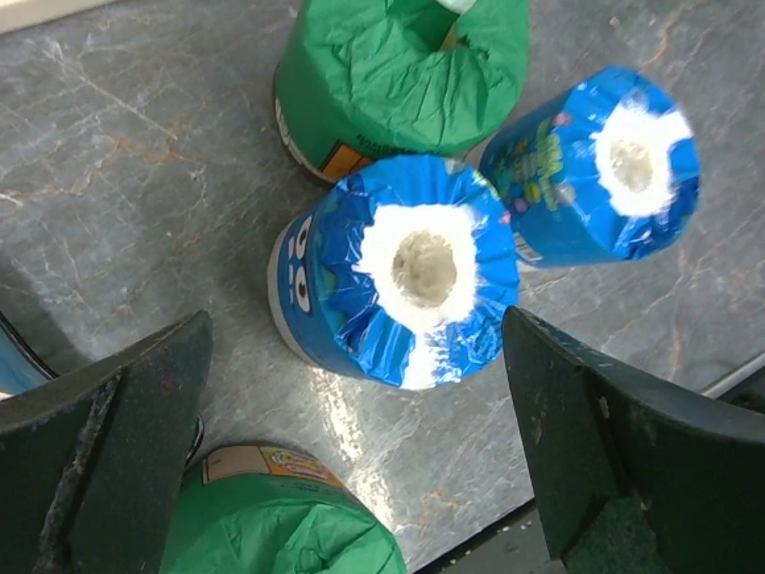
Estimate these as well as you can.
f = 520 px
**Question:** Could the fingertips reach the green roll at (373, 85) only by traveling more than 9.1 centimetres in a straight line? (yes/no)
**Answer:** yes

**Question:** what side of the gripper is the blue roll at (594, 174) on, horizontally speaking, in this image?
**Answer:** right

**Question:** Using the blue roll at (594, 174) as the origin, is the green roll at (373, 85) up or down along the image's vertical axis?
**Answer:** up

